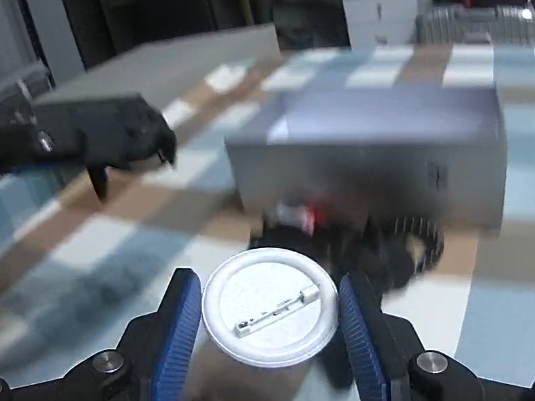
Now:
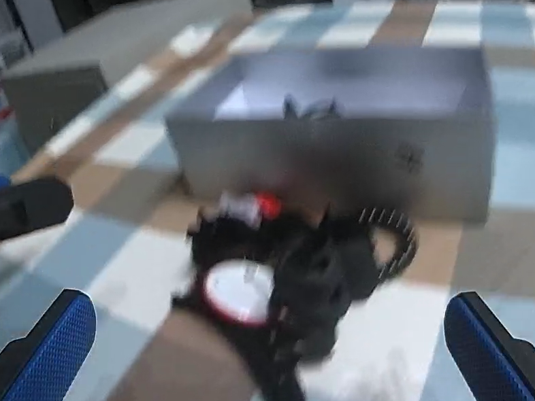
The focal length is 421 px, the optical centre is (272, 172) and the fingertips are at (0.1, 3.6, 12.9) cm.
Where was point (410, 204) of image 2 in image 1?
[437, 213]
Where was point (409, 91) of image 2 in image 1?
[434, 122]
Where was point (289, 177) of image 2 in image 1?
[334, 192]
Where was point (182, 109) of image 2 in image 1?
[238, 134]
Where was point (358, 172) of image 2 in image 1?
[394, 187]
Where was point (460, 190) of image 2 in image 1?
[479, 202]
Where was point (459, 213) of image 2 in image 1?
[478, 220]
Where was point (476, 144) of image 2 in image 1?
[492, 165]
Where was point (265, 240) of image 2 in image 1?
[317, 243]
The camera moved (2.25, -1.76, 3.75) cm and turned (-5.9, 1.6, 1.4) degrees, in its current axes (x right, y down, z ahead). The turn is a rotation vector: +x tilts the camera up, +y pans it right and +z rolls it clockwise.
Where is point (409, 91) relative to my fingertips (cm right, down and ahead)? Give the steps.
Same point in image 1: (434, 122)
Lens distortion: too large to triangulate
Depth ≈ 26.8 cm
Right of the camera ≈ 9.1 cm
Down from the camera ≈ -5.5 cm
Offset = (right, down, depth) - fingertips = (9.1, -5.5, 26.8) - (0.1, 3.6, 12.9) = (9.0, -9.1, 13.9) cm
Is that point where the fingertips would close? no
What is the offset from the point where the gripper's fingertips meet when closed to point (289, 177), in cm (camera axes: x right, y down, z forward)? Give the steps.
Same point in image 1: (334, 192)
Lens distortion: small
With the camera's turn undone = (334, 192) rotated by (5.9, -1.6, -1.4) degrees = (322, 147)
Shift in x = 322 - 289 = 33 px
Pixels from centre = 322 - 272 = 50 px
Depth = (focal length · move right - pixels from centre · move ahead) / shift = (421 · 2.25 - 50 · 3.75) / 33 = (947.25 - 187.5) / 33 = 759.75 / 33 = 23.0 cm
Right of the camera = (x - centre x) · depth / focal length = (289 - 272) · 23.0 / 421 = 0.9 cm
Down from the camera = (y - centre y) · depth / focal length = (177 - 172) · 23.0 / 421 = 0.3 cm
Offset = (right, down, depth) - fingertips = (0.9, 0.3, 23.0) - (0.1, 3.6, 12.9) = (0.8, -3.3, 10.1) cm
Is that point where the fingertips would close? no
